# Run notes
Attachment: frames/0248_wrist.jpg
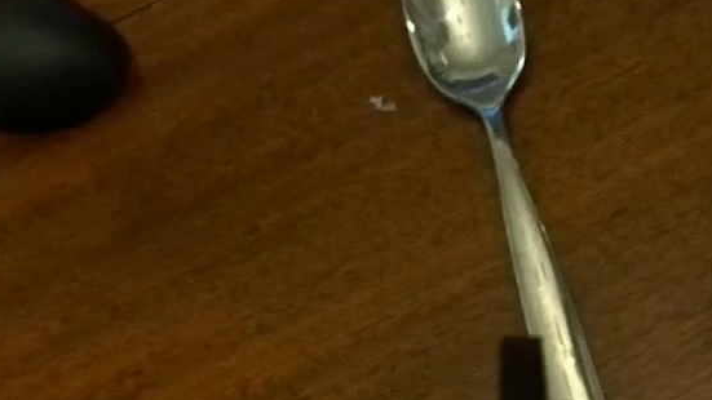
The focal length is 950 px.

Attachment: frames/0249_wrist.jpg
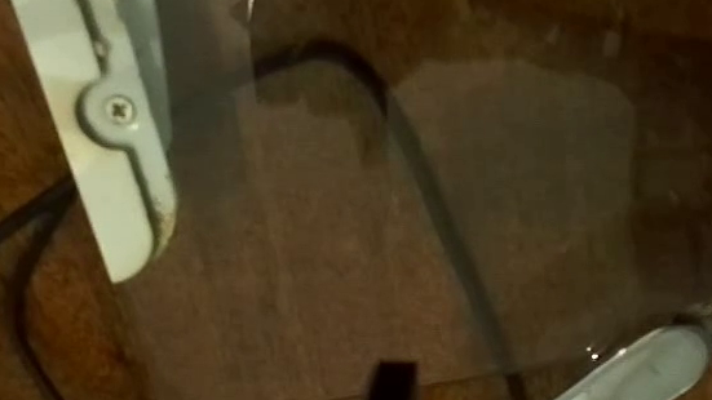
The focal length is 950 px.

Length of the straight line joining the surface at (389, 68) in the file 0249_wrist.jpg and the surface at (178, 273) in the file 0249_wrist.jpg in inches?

3.1 inches

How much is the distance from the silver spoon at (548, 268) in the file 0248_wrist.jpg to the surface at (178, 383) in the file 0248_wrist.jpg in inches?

5.0 inches

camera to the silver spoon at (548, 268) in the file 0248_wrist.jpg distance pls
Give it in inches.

11.2 inches

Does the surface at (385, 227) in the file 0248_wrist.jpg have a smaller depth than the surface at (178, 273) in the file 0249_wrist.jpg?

No

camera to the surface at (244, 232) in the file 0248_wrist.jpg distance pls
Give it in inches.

13.1 inches

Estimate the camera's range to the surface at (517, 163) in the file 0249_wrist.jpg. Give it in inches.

9.5 inches

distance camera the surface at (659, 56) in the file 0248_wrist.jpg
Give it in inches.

12.3 inches

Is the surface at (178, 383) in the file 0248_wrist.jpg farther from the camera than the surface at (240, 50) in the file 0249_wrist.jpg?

Yes

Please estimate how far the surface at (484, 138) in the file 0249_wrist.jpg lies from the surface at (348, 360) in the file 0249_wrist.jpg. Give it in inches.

3.0 inches

